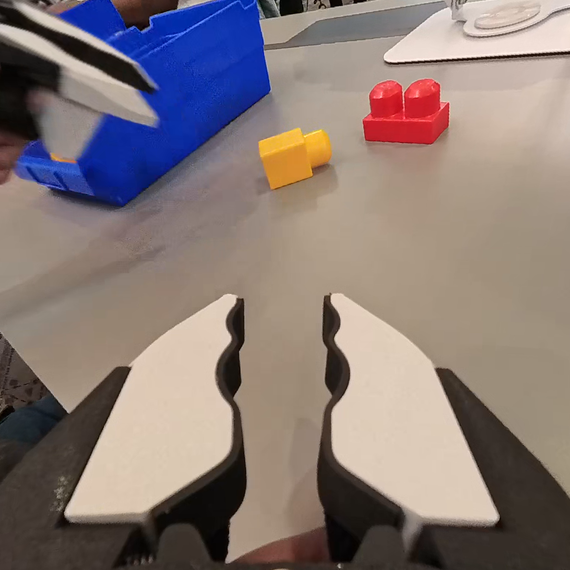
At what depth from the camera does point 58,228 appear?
0.434 meters

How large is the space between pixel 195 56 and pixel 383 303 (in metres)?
0.362

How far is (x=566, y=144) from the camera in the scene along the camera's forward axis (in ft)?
0.909

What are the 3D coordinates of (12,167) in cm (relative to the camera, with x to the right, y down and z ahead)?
(-19.7, -8.3, 29.4)

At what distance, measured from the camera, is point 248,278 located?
0.894 feet

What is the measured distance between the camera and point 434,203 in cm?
27.3

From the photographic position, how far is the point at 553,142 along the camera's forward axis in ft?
0.928

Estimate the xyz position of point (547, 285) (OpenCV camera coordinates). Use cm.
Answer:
(13.4, 0.2, 19.7)

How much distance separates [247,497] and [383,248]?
0.556ft

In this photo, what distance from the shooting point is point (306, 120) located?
0.445 metres

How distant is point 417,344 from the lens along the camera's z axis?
19.4cm

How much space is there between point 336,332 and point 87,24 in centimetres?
108.6

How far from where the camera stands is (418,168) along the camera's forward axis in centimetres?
31.0

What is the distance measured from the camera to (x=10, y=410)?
1.942 feet

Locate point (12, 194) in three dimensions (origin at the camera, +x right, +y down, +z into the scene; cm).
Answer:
(-38.4, -12.3, 56.9)
